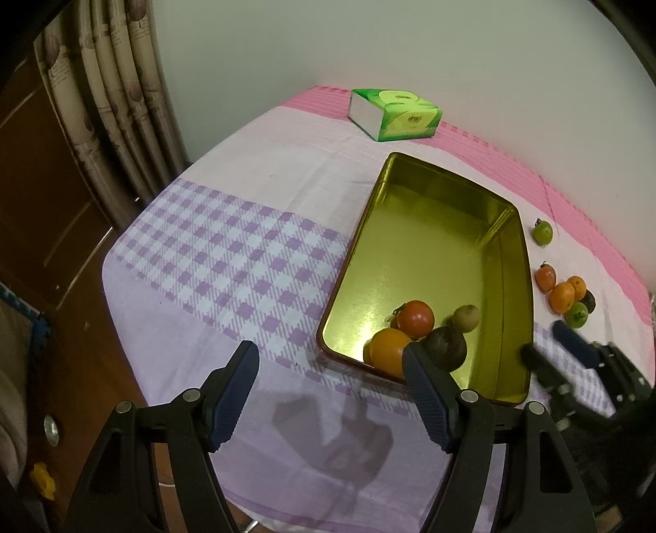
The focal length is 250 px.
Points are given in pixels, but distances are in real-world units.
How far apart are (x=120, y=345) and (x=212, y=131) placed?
836 millimetres

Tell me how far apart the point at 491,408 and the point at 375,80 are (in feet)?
1.912

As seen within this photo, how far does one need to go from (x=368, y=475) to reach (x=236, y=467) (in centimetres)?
10.0

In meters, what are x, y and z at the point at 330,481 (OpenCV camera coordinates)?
(0.001, 0.151, 0.143)

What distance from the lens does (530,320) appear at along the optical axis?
16.6cm

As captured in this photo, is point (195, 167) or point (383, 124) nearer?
point (195, 167)

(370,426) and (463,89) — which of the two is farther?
(463,89)

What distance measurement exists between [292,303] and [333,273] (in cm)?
4.6

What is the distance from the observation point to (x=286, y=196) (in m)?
0.267

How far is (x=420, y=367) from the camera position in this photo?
0.092 meters

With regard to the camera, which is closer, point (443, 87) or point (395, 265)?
point (395, 265)

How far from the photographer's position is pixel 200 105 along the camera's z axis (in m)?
0.632

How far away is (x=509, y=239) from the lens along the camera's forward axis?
24.0 cm

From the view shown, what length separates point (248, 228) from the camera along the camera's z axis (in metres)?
0.242

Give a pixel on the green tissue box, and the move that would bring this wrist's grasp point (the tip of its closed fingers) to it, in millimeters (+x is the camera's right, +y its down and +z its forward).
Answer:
(396, 113), offset (98, -275, 172)

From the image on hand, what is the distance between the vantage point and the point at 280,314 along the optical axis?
0.203 m

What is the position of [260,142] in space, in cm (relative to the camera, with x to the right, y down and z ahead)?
(-10.0, -19.5, 32.0)

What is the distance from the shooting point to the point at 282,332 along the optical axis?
196 mm
